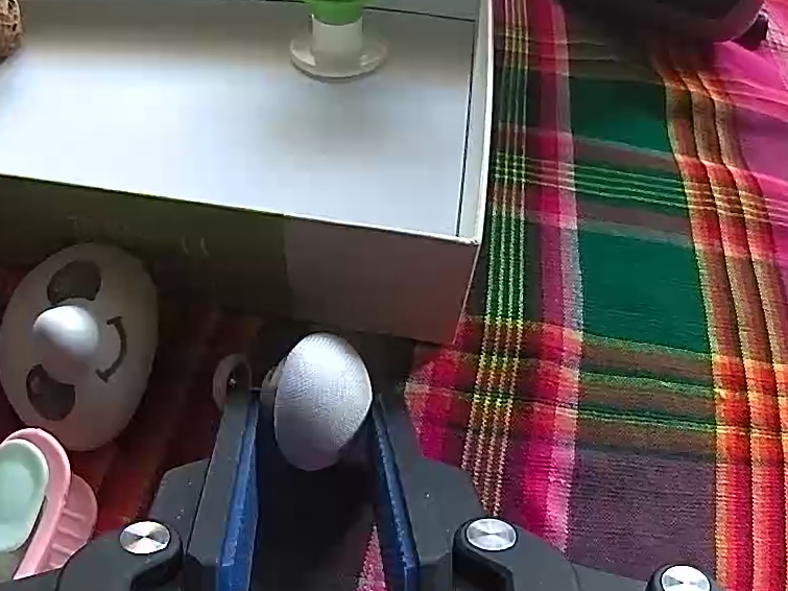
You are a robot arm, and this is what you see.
the white oval gadget at pixel [314, 398] grasp width: 2.2 cm.
less depth (the white oval gadget at pixel [314, 398] vs the box at pixel [152, 119]): The white oval gadget.
